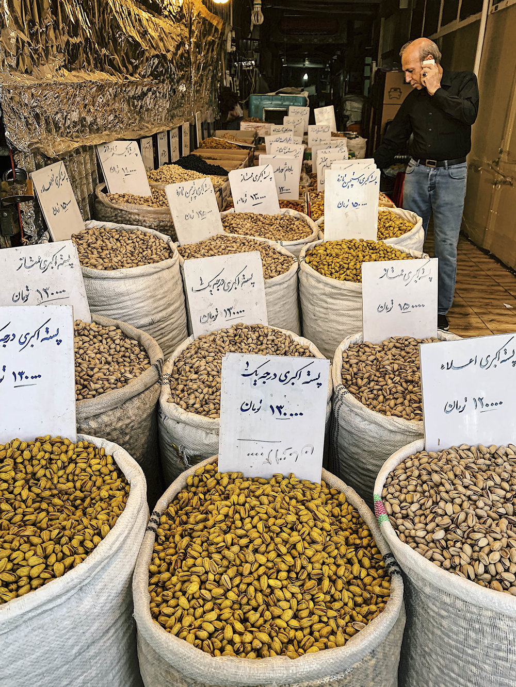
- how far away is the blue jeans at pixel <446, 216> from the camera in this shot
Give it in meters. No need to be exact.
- About 3.92m from the camera.
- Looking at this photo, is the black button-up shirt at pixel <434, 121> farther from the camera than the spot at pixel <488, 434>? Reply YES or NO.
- YES
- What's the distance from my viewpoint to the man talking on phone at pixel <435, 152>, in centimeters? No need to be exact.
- That's 382cm.
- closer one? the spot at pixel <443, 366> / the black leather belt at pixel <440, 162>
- The spot at pixel <443, 366> is closer to the camera.
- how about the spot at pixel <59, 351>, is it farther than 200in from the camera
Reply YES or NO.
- NO
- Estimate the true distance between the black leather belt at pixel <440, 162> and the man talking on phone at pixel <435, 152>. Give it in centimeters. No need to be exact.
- Approximately 6cm.
